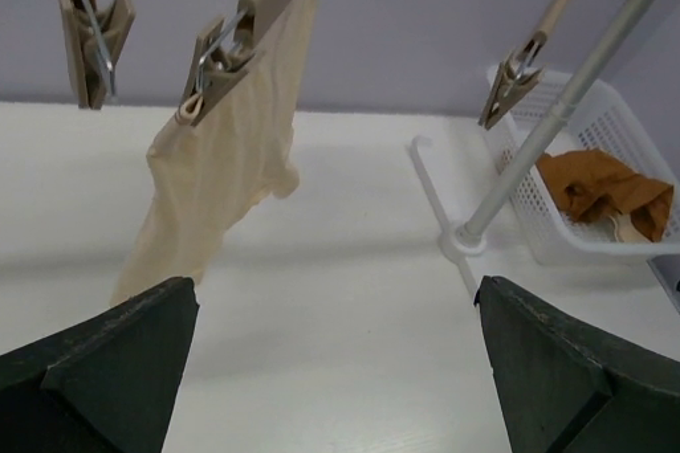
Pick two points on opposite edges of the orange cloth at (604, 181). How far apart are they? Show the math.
Real span ~ 10.0 cm
Endpoints: (595, 219), (611, 156)
Span in the image = sqrt((611 - 595)**2 + (219 - 156)**2) = 65 px
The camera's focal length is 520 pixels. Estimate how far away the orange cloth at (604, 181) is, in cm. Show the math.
Depth = focal length * real span / span in the image = 520 * 10.0 / 65 = 80.0 cm
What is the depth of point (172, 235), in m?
0.363
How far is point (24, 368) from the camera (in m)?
0.082
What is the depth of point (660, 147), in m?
0.837
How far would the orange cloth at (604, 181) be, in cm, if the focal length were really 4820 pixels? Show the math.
Depth = focal length * real span / span in the image = 4820 * 10.0 / 65 = 741.5 cm
